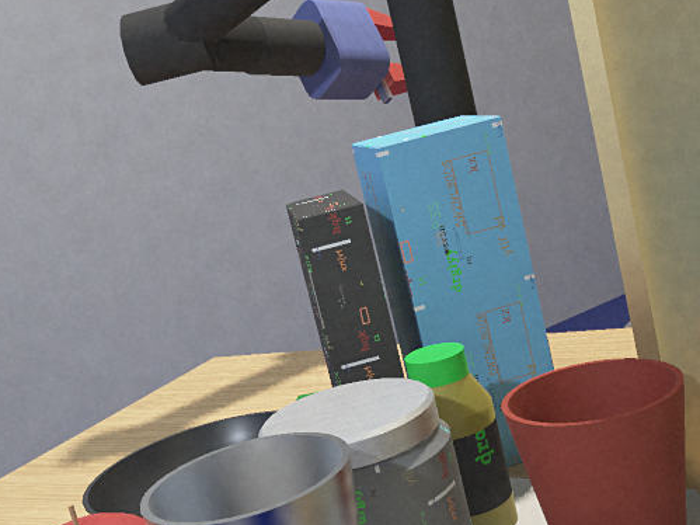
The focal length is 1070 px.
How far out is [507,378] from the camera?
1.975ft

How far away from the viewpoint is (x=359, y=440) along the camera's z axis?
436mm

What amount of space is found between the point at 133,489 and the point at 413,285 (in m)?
0.219

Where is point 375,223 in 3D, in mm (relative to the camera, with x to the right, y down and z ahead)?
(15, -23, 633)

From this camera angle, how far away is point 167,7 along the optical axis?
788 mm

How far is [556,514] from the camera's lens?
46.4 centimetres

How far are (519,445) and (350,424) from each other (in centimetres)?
7.7

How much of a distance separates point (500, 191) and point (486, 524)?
180 millimetres

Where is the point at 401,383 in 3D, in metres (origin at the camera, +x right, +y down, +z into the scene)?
(0.024, 0.056, 0.491)

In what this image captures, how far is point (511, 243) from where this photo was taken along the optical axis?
592 millimetres

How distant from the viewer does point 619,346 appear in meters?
0.780

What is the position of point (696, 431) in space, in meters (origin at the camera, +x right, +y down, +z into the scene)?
(0.163, 0.079, 0.499)

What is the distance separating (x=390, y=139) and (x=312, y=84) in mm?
313

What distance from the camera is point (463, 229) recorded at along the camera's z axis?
58.5cm

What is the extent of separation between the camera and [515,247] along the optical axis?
593 mm

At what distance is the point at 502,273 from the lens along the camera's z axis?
0.593m

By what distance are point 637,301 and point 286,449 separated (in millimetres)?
211

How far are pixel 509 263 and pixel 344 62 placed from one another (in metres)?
0.332
